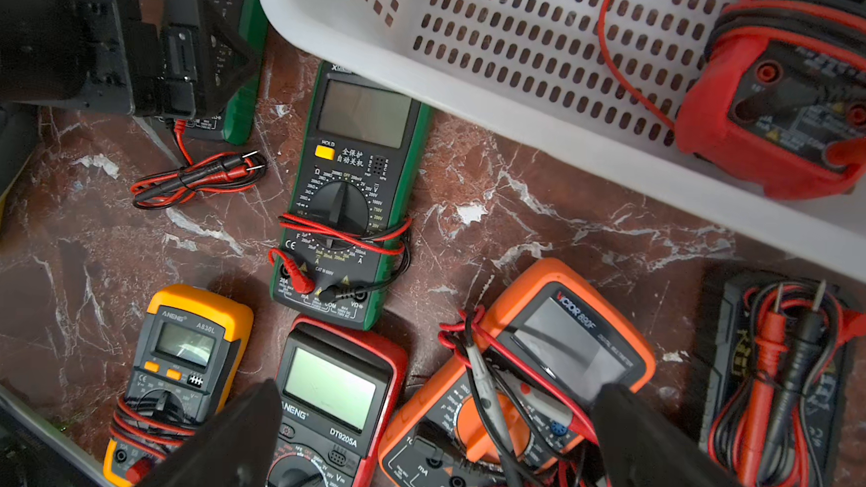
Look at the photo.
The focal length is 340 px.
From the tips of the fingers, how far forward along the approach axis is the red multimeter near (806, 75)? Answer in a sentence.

Looking down the gripper's axis, the fingertips are behind the red multimeter near (806, 75) by 9.9 cm.

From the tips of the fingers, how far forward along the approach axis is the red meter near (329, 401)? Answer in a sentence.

Looking down the gripper's axis, the fingertips are behind the red meter near (329, 401) by 8.6 cm.

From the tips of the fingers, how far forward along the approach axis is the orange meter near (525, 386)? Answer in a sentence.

Looking down the gripper's axis, the fingertips are behind the orange meter near (525, 386) by 5.9 cm.

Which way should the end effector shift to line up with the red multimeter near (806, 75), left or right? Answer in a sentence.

The side of the gripper that the red multimeter near (806, 75) is on is the right.

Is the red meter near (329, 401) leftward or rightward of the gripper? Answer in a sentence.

To bring the tool in line with the red meter near (329, 401), nudge it left.

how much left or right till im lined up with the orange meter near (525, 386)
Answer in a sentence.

The TCP must translate sideways to align with the orange meter near (525, 386), by 4.8 cm to the right.

